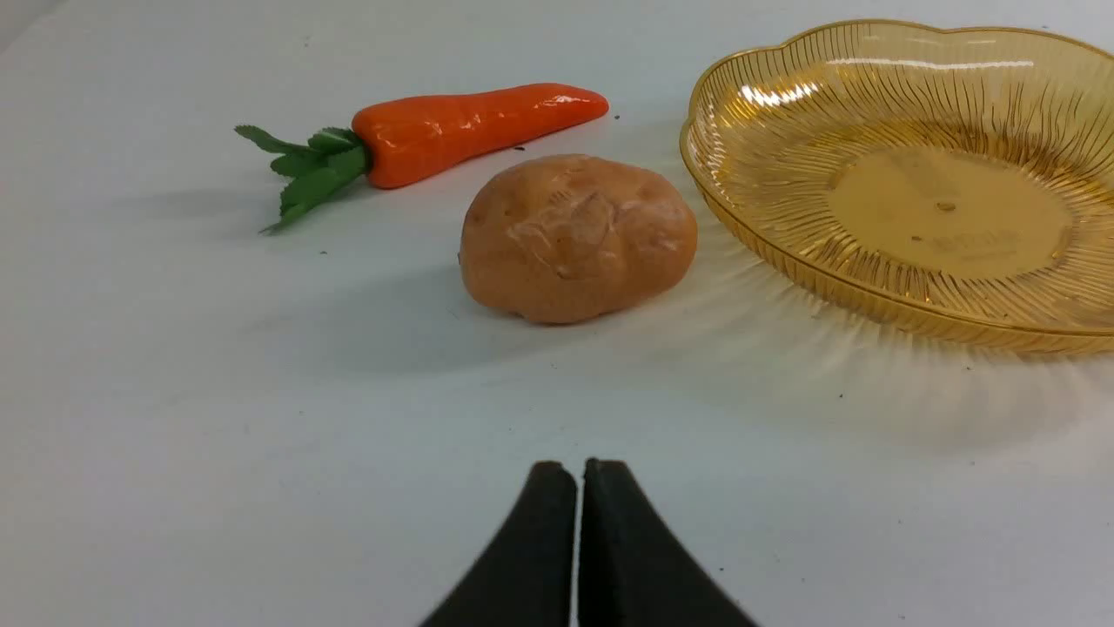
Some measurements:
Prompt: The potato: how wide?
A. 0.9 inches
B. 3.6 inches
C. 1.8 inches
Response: B

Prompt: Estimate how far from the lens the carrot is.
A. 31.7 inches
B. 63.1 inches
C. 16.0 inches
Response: C

